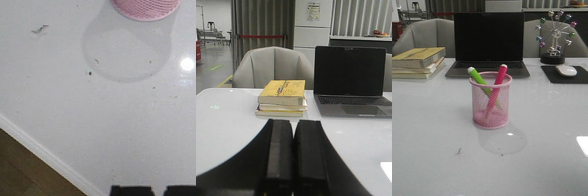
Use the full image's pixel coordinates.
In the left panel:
The estimated depth of the spot at 38,97 from the camera is 15 inches.
The estimated depth of the spot at 38,48 from the camera is 16 inches.
The estimated depth of the spot at 161,5 from the camera is 15 inches.
The estimated depth of the spot at 161,172 from the camera is 13 inches.
The estimated depth of the spot at 0,112 from the camera is 15 inches.
The estimated depth of the spot at 8,23 from the camera is 16 inches.
The camera is separated from the spot at 44,77 by 15 inches.
